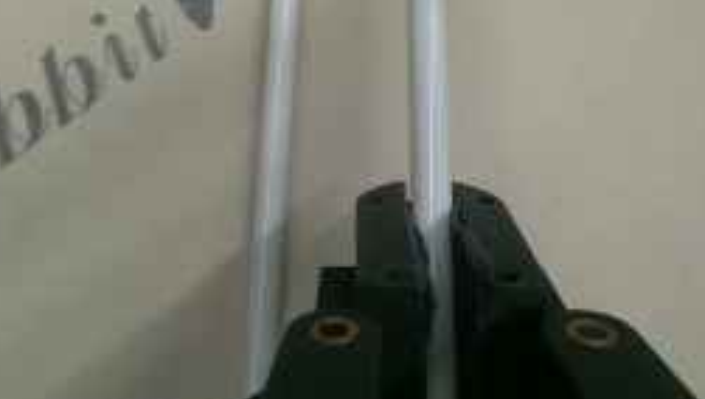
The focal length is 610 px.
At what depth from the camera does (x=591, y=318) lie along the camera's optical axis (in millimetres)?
72

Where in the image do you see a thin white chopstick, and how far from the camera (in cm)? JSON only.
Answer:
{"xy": [422, 40], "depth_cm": 12.3}

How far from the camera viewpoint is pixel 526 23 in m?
0.153

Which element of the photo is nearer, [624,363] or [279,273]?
[624,363]

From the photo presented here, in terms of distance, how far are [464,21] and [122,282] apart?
0.100 meters

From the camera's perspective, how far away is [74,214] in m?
0.127

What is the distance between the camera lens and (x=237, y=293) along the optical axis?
0.125 metres

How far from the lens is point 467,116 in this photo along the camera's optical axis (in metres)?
0.143

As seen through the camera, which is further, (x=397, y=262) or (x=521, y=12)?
(x=521, y=12)

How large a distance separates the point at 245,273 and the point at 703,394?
0.101 metres

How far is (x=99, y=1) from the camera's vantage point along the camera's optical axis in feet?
0.466

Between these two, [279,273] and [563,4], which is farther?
[563,4]

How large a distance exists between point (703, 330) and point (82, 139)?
14.2 centimetres

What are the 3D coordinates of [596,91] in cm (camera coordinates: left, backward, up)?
(-6.1, -14.9, 2.7)

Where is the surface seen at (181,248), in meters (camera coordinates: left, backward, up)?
(0.035, -0.127, -0.010)

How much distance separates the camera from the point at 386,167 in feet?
0.449

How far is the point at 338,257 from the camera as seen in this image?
13.0 centimetres

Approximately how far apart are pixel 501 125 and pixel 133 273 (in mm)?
88
